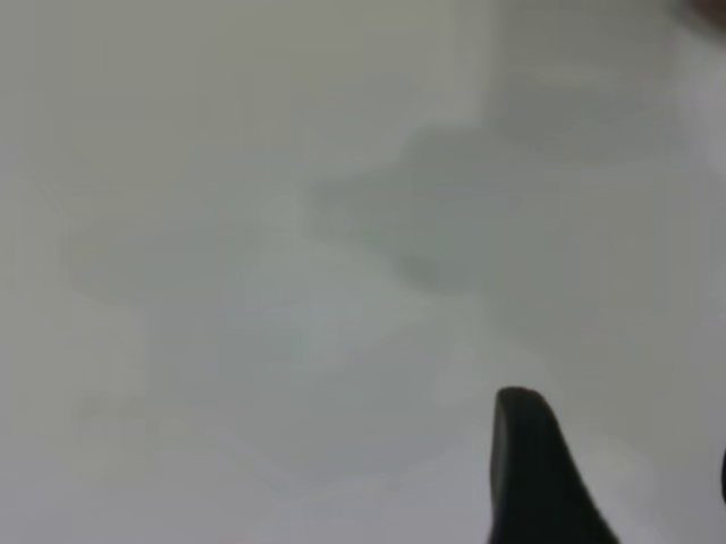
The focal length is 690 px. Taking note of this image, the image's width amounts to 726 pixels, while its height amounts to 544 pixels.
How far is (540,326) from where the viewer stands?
259mm

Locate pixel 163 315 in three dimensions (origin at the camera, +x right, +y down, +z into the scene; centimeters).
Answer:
(-8.5, 1.5, 28.7)

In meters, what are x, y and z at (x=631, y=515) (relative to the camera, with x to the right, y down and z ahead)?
(0.107, 0.097, 0.289)

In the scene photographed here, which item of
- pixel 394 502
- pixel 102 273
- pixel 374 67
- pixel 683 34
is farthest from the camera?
pixel 394 502

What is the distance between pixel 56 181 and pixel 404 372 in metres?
0.154

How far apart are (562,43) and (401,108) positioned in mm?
54

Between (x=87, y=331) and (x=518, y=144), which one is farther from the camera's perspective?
(x=87, y=331)

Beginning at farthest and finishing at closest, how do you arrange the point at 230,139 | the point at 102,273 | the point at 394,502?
1. the point at 394,502
2. the point at 102,273
3. the point at 230,139

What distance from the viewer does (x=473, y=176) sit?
0.239m

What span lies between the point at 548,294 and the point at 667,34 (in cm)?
9.3

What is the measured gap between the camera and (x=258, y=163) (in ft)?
0.825

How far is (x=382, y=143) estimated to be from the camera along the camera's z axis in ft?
0.787

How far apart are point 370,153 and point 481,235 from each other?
49 millimetres

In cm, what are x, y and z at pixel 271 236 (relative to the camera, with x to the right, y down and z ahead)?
(-3.8, -1.7, 26.3)

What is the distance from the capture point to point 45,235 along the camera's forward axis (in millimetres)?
281

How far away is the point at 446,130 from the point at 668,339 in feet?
0.362

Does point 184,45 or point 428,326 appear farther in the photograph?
point 428,326

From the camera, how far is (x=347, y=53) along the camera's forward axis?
0.753 ft

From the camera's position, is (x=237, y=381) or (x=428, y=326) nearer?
(x=428, y=326)

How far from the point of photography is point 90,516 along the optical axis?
34.3cm

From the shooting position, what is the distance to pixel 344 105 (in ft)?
0.778

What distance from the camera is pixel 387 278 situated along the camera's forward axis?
0.262 metres

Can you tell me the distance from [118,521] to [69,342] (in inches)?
3.92
